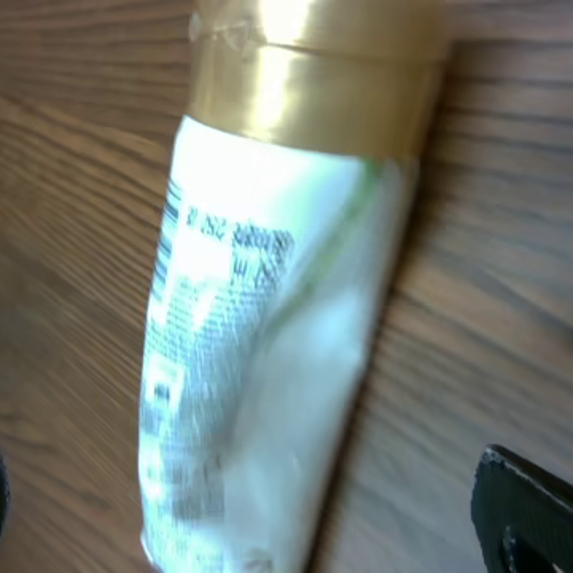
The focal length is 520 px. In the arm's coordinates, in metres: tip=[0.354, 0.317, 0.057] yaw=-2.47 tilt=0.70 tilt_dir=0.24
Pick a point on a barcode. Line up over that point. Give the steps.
Barcode: pixel (169, 225)
Spot straight below the gripper: (368, 387)
Error right in the image ≈ -0.027 m
Error up in the image ≈ 0.045 m
Image right, in the arm's axes = (cos(yaw), sin(yaw)) = (cos(-2.47), sin(-2.47)) = (-0.783, -0.622)
Image up, in the arm's axes = (-sin(yaw), cos(yaw)) = (0.622, -0.783)
Move = error right × image right + error up × image up = -0.027 × (-0.783, -0.622) + 0.045 × (0.622, -0.783) = (0.049, -0.018) m
Goal = tip + move = (0.354, 0.317) + (0.049, -0.018) = (0.403, 0.299) m
Length of the move = √(0.049² + (-0.018)²) = 0.052 m
Lined up already (within 0.02 m)? 0.052 ≥ 0.02, so no
